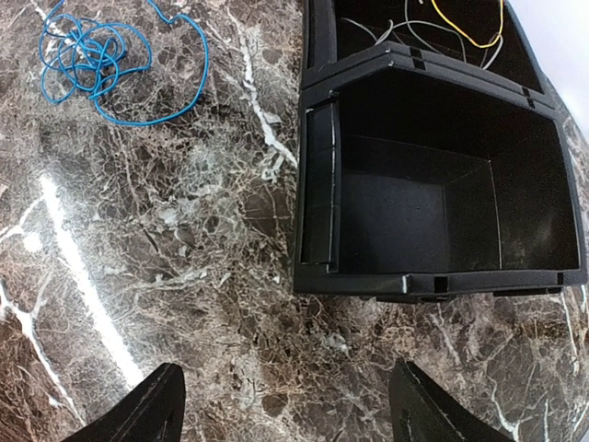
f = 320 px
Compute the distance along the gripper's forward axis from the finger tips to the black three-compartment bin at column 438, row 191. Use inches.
Around 5.5 inches to go.
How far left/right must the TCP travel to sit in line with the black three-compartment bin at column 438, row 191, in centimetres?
From here, 11.1 centimetres right.
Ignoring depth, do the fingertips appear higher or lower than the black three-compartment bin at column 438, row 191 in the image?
In the image, the fingertips appear lower than the black three-compartment bin at column 438, row 191.
